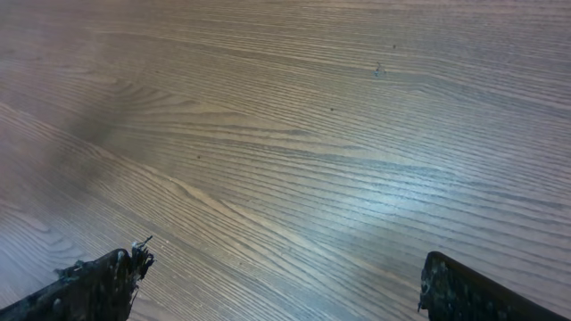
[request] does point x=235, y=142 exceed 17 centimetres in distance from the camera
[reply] Yes.
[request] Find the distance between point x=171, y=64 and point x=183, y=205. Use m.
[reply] Approximately 0.234 metres.
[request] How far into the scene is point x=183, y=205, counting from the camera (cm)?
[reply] Approximately 40.8 centimetres.
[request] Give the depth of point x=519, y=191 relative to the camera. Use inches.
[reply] Approximately 10.9 inches.
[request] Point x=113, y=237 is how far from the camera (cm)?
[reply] Approximately 44.1 centimetres.
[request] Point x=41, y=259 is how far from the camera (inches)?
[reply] Approximately 19.2 inches.
